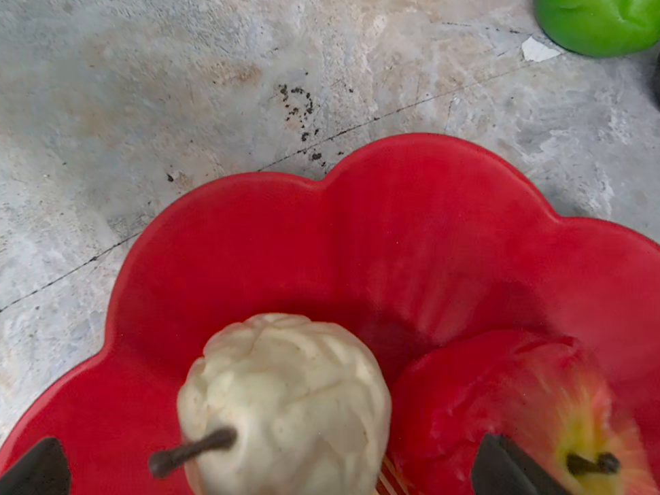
Measured at the fingertips, my distance to the single red bowl at pixel 375,235 is 10.3 centimetres.
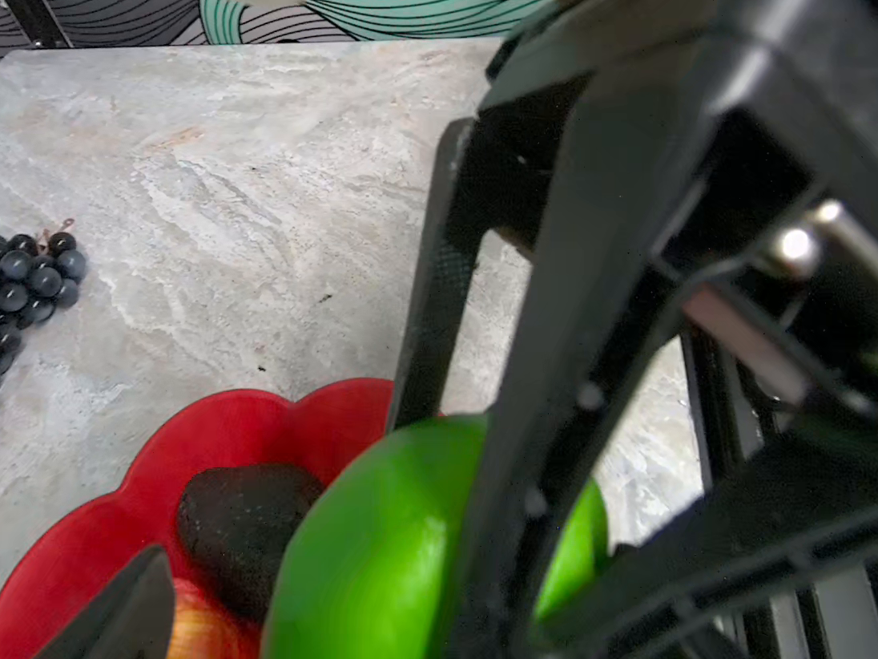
Measured at the fingertips, my distance to the shiny bright green fruit at pixel 359,586 is 2.3 centimetres.
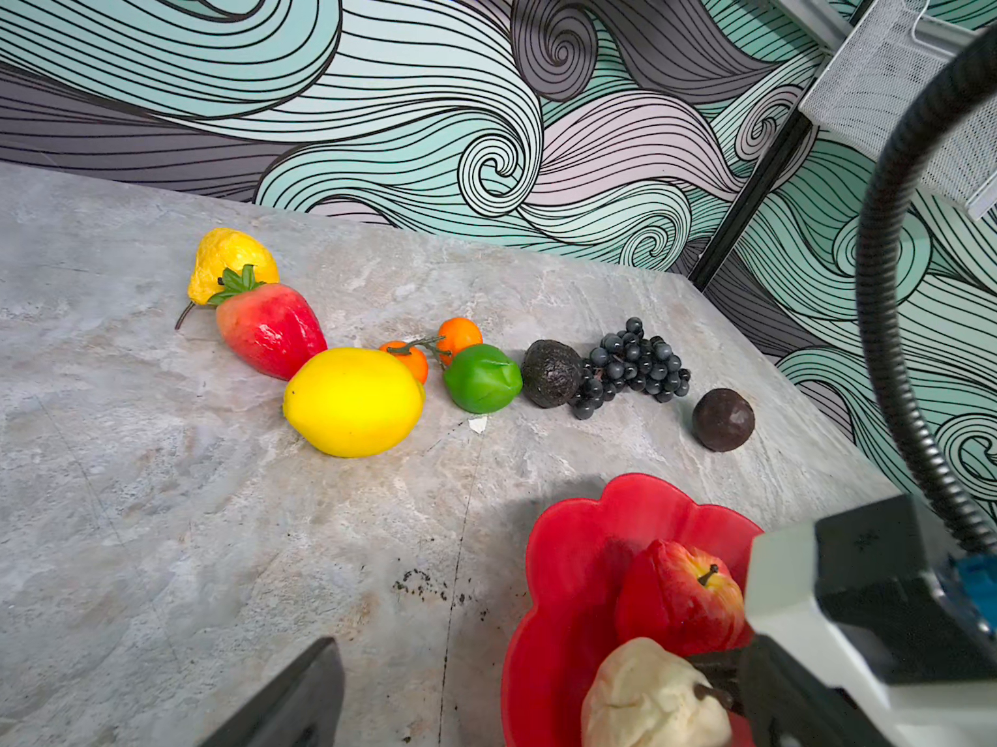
Measured at the fingertips, my distance to the beige pear at pixel 649,711 is 12.0 centimetres.
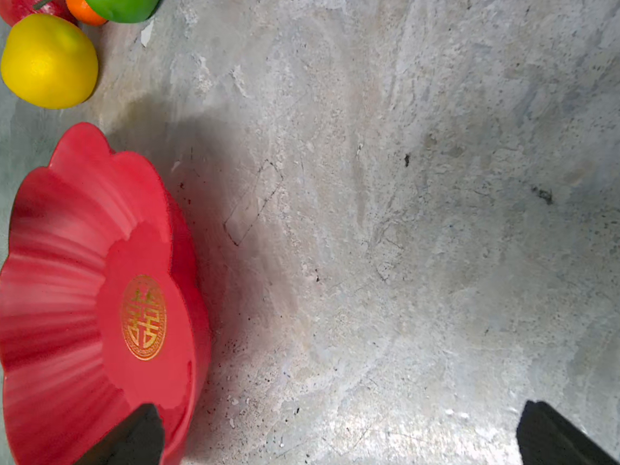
Measured at the fingertips, my distance to the bowl at pixel 97,299 is 25.8 centimetres.
